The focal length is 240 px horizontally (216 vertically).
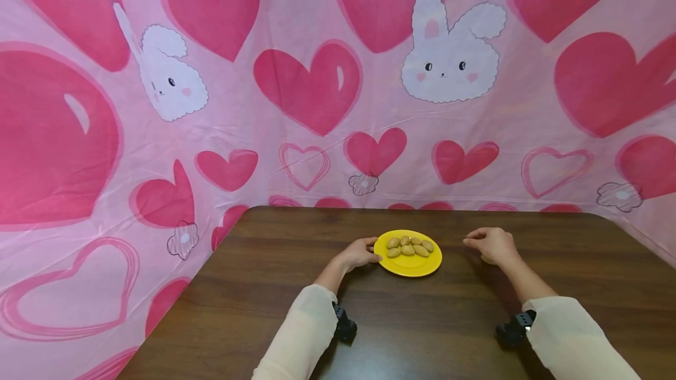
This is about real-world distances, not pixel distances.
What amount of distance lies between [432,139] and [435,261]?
30.9 cm

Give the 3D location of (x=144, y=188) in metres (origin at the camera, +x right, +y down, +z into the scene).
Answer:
(-0.329, 0.000, 0.414)

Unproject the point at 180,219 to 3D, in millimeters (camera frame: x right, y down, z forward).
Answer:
(-317, 68, 491)

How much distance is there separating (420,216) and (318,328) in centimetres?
44.7

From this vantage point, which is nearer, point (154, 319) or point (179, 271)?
point (154, 319)

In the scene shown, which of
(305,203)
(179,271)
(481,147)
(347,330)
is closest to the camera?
(347,330)

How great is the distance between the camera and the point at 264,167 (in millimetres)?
695

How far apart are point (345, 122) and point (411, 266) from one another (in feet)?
1.29

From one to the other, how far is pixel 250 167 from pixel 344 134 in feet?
0.90

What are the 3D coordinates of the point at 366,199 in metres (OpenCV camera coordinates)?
(0.080, 0.034, 0.716)

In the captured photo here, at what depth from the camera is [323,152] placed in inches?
25.30

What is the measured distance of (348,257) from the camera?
1.577ft

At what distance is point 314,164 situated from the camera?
2.221 ft

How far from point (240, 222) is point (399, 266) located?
46.7 cm

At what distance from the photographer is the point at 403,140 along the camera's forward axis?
59.8 centimetres

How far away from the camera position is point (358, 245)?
51.9 cm

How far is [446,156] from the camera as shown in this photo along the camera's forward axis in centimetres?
58.9

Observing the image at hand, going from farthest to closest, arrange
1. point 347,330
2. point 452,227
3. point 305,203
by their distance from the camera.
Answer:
point 305,203 > point 452,227 > point 347,330

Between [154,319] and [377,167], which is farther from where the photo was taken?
[377,167]

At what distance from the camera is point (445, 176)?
0.62 m

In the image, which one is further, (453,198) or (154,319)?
(453,198)

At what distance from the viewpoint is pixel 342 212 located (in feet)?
2.40

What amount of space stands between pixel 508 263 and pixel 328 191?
1.492ft
